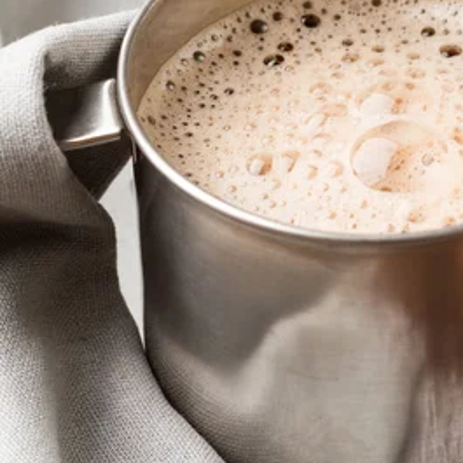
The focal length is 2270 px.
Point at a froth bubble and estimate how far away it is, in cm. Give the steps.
Position in the image: (400, 158)
Opposite edges: (352, 152), (444, 163)
Size in pixels = √((444 - 352)² + (163 - 152)²) = 93 px
Physical size ≈ 1.6 cm
Distance = focal length · physical size / size in pixels = 2270 · 1.6 / 93 = 39.1 cm
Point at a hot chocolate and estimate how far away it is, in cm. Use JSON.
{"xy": [373, 109], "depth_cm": 39.4}
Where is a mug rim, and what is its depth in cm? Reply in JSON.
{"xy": [369, 238], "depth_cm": 34.3}
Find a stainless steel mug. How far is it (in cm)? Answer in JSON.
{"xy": [357, 320], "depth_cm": 35.5}
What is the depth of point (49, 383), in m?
0.392
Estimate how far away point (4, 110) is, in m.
0.381
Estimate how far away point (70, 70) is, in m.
0.395
